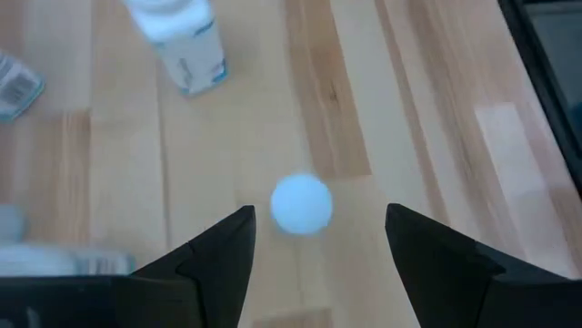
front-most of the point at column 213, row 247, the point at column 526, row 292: The point at column 526, row 292
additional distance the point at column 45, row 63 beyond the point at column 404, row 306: 3 centimeters
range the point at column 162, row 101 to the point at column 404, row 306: 20 centimeters
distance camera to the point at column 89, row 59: 21 centimeters
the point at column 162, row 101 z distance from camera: 20 centimeters
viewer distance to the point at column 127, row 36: 21 centimeters
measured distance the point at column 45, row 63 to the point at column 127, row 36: 6 centimeters
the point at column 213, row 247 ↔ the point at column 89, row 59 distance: 21 centimeters
